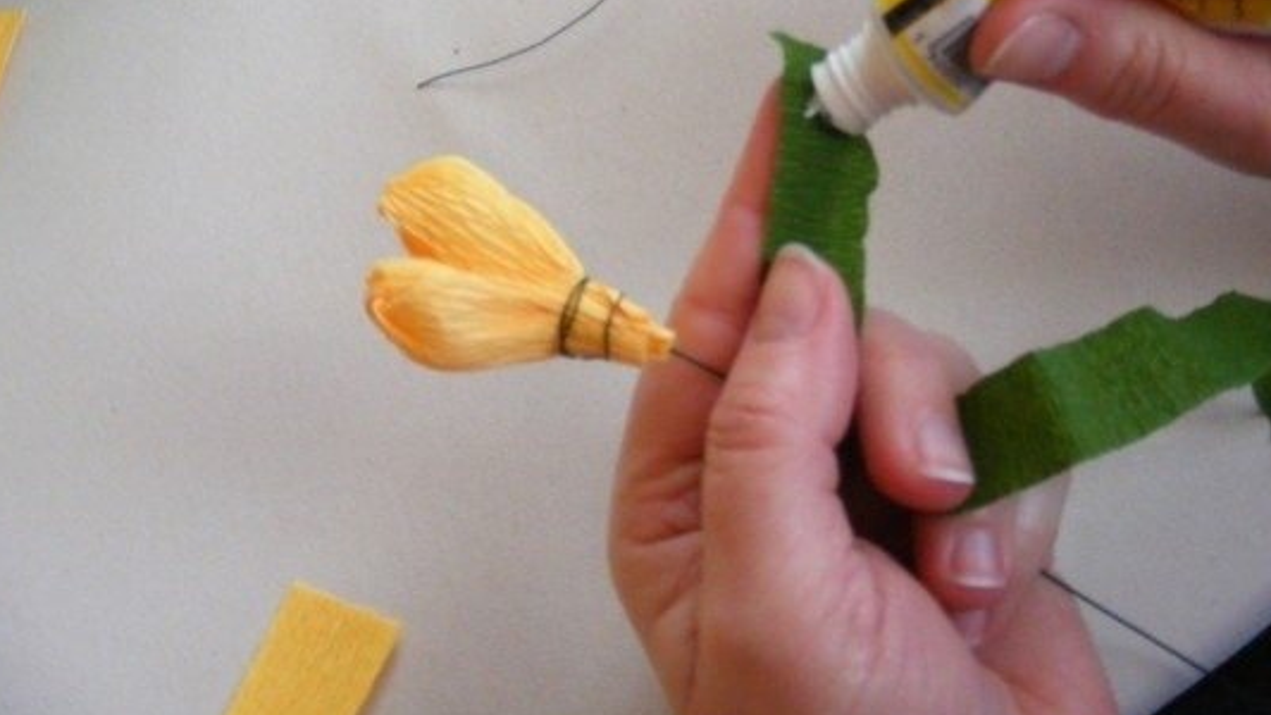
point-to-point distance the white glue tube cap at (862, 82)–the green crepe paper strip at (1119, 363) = 67mm
